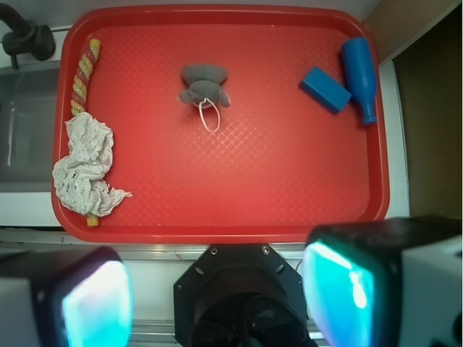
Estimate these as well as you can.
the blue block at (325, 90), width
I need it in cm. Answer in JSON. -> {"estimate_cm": 3.5}
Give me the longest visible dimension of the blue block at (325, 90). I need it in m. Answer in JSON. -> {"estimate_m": 0.065}
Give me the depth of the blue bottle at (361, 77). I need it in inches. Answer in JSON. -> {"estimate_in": 11.6}
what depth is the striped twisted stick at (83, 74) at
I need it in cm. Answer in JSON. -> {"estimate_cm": 30.7}
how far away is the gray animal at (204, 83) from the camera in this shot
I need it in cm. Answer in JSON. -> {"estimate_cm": 29.2}
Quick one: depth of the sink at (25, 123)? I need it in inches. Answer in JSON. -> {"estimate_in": 12.5}
